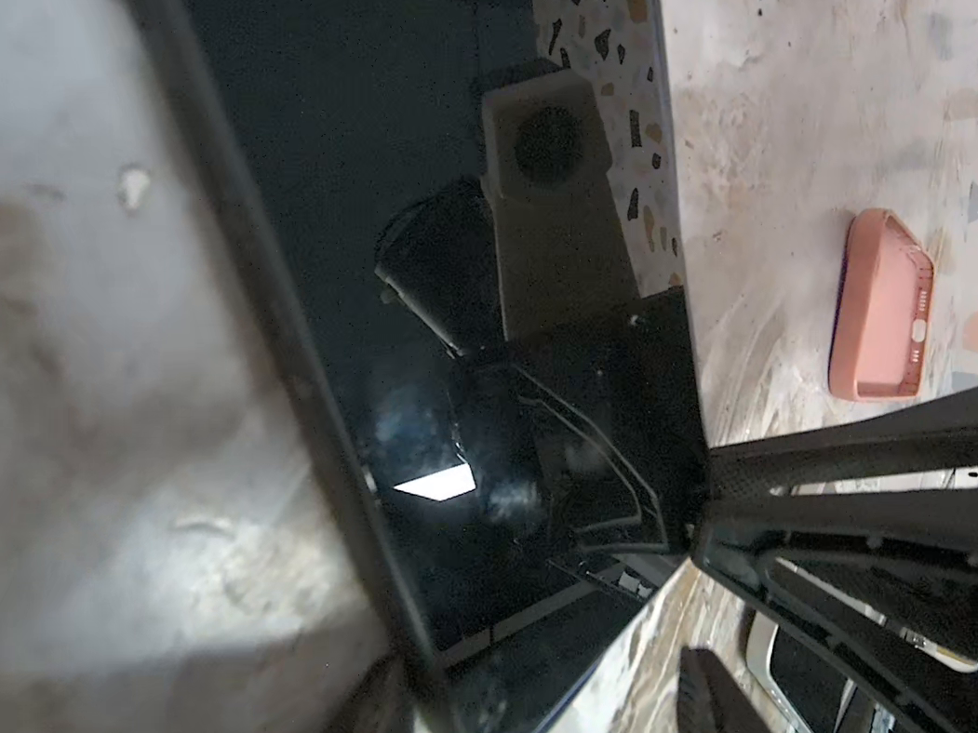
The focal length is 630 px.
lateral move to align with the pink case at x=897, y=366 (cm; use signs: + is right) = +19.9
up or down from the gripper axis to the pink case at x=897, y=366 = down
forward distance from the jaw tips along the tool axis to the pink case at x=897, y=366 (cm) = 23.6
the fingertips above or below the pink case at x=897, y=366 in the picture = below
